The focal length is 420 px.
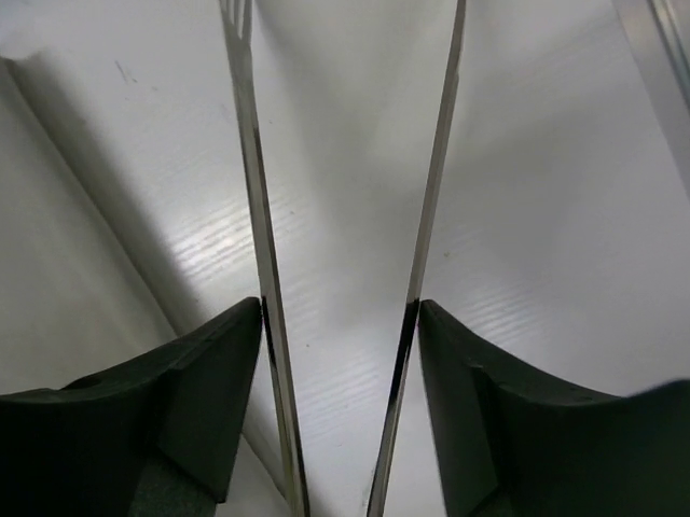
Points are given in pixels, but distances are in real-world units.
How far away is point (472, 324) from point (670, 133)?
14.2 cm

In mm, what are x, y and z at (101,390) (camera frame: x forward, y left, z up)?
(71, 43, -23)

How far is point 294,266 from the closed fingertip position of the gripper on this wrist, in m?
0.086

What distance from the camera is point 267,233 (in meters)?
0.227

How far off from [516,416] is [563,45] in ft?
0.694

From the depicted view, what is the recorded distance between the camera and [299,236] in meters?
0.227

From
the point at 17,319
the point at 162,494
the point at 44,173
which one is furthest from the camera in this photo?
the point at 17,319

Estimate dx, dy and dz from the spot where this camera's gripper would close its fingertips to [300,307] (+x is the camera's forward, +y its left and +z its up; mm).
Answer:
(84, 24, -10)

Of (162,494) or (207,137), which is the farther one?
(207,137)

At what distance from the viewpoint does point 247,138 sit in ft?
0.720

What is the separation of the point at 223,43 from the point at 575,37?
0.176m

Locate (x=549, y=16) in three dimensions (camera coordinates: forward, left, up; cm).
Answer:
(20.7, -9.6, 11.8)

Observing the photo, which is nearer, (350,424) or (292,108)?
(292,108)

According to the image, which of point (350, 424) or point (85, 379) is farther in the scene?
point (350, 424)

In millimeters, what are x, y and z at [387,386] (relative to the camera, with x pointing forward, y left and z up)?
(240, -19, -74)

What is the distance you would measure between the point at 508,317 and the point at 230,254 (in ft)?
0.511

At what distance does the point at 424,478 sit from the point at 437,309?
0.546 feet

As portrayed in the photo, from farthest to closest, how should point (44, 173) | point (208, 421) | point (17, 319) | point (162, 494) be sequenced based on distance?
1. point (17, 319)
2. point (44, 173)
3. point (208, 421)
4. point (162, 494)

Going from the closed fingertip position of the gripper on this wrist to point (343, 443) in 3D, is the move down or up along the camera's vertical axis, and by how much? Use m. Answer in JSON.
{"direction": "down", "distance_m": 0.091}

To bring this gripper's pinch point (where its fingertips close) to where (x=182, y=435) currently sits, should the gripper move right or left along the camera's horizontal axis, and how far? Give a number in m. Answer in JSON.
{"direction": "left", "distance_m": 0.030}

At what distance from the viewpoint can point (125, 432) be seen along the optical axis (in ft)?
0.217

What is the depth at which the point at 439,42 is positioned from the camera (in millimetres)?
210

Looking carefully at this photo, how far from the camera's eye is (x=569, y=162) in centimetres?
21.8

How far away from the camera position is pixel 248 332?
5.46 inches

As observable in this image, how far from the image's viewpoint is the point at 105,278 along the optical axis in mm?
214

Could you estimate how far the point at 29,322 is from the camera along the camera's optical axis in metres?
0.227

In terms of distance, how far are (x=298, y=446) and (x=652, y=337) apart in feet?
0.690
